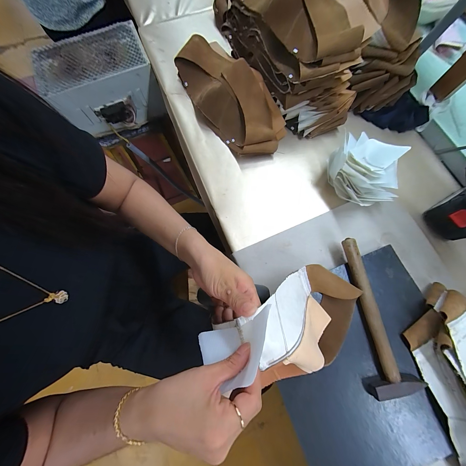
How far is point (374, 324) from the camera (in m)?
0.340
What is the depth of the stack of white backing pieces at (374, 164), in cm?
42.0
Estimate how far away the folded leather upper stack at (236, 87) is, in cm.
48.0
